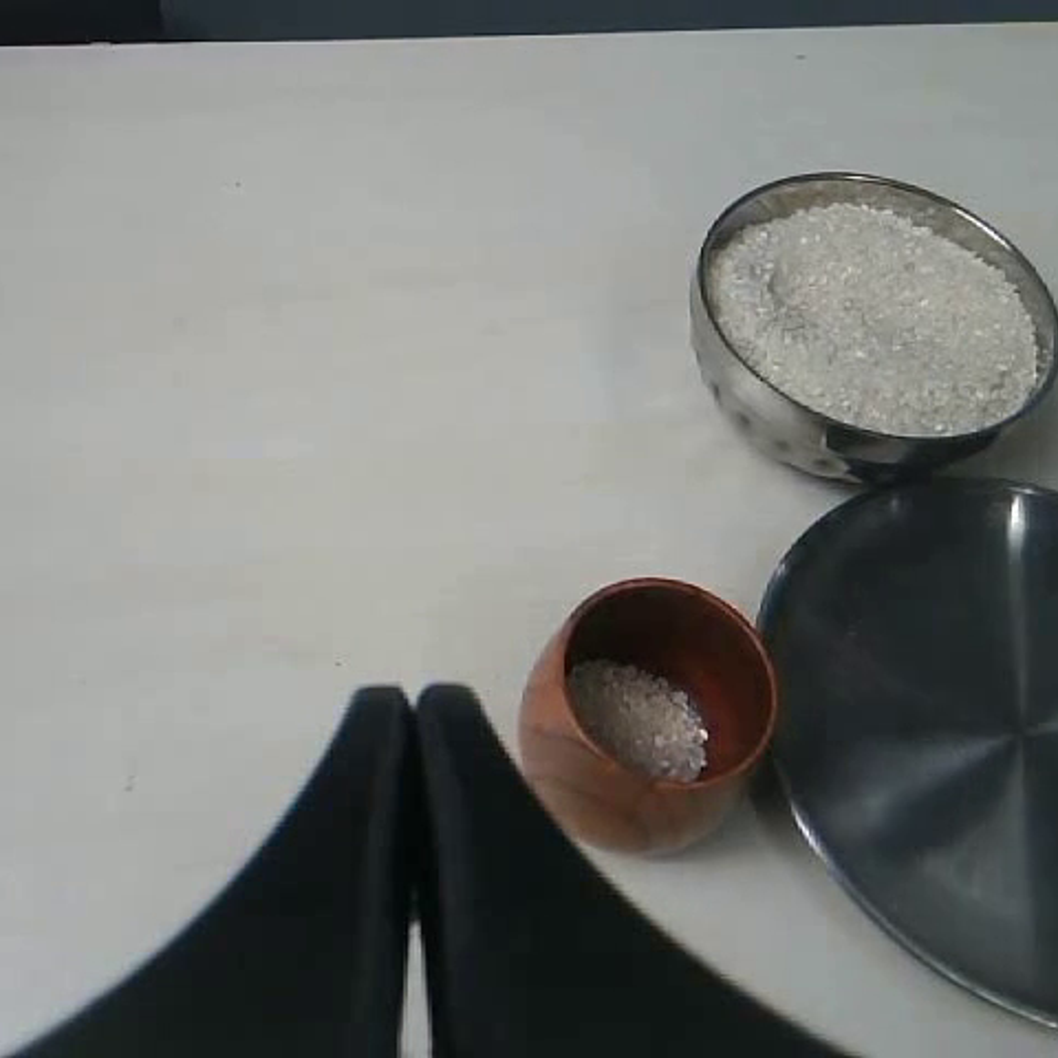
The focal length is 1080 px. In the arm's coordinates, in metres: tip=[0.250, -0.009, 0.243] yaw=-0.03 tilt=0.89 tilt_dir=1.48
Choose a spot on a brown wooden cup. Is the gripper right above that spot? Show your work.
Brown wooden cup: at (671, 629)
Spot straight below the gripper: (335, 997)
Error right in the image ~ 0.104 m
Error up in the image ~ 0.105 m
Image right, in the arm's axes = (cos(yaw), sin(yaw)) = (cos(-0.03), sin(-0.03)) = (1.000, -0.030)
Image up, in the arm's axes = (-sin(yaw), cos(yaw)) = (0.030, 1.000)
Move = error right * image right + error up * image up = 0.104 * (1.000, -0.030) + 0.105 * (0.030, 1.000) = (0.107, 0.102) m
Target = tip + move = (0.250, -0.009) + (0.107, 0.102) = (0.357, 0.093) m
Length of the move = sqrt(0.107**2 + 0.102**2) = 0.148 m
Lined up (within 0.02 m)? 0.148 >= 0.02, so no
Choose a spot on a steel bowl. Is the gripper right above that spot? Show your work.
Steel bowl: at (779, 424)
Spot straight below the gripper: (335, 997)
Error right in the image ~ 0.157 m
Error up in the image ~ 0.193 m
Image right, in the arm's axes = (cos(yaw), sin(yaw)) = (cos(-0.03), sin(-0.03)) = (1.000, -0.030)
Image up, in the arm's axes = (-sin(yaw), cos(yaw)) = (0.030, 1.000)
Move = error right * image right + error up * image up = 0.157 * (1.000, -0.030) + 0.193 * (0.030, 1.000) = (0.163, 0.188) m
Target = tip + move = (0.250, -0.009) + (0.163, 0.188) = (0.413, 0.179) m
Length of the move = sqrt(0.163**2 + 0.188**2) = 0.249 m
Lined up (within 0.02 m)? 0.249 >= 0.02, so no
